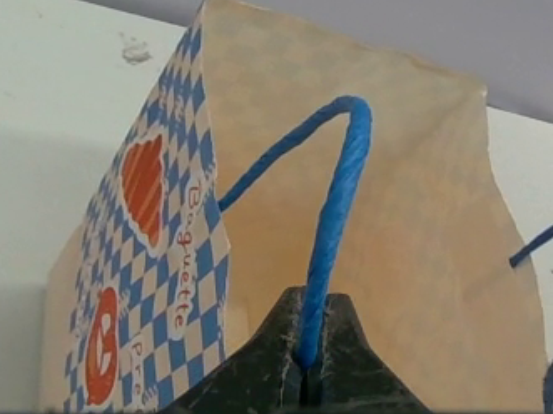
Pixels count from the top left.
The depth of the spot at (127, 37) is 25.2 inches.
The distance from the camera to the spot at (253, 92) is 12.1 inches.
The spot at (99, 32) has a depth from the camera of 24.9 inches.
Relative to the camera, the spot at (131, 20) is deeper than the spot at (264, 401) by 22.4 inches.
